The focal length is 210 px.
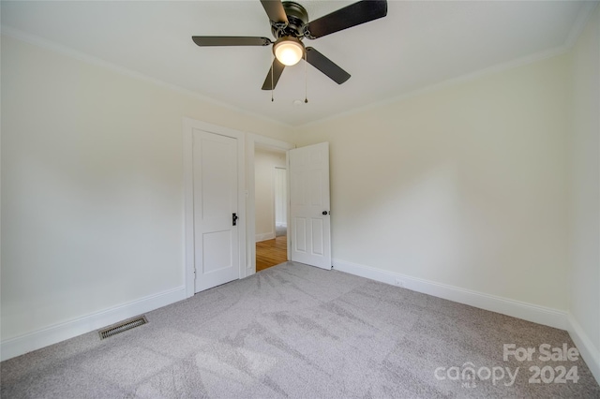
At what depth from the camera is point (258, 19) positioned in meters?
1.57

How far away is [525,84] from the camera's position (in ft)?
6.72

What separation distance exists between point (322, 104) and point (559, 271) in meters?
3.06

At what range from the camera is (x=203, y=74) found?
2254mm

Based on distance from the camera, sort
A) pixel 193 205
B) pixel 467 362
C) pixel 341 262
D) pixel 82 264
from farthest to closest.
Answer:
pixel 341 262, pixel 193 205, pixel 82 264, pixel 467 362

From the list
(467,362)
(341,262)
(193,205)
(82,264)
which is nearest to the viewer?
(467,362)

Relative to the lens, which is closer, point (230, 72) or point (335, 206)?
point (230, 72)

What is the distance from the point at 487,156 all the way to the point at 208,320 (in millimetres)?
3289

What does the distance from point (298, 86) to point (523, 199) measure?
260 centimetres

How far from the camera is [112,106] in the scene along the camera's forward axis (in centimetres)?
208

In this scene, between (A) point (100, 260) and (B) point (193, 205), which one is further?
(B) point (193, 205)

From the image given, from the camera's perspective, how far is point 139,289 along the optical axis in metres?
2.22

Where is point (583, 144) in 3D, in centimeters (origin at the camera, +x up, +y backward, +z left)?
(43, -166, -221)

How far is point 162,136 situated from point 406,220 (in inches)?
123

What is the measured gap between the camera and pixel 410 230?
2.74 meters

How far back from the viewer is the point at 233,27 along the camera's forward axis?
165 centimetres

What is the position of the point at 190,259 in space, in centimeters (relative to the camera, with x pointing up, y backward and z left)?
(-74, -259, 133)

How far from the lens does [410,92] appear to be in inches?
106

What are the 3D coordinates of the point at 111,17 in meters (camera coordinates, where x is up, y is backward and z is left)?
(1.33, -1.56, 1.38)

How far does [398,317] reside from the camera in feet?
6.97

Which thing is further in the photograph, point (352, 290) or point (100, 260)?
point (352, 290)

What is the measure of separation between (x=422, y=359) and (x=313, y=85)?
2.80m

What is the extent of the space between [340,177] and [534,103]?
7.16 feet
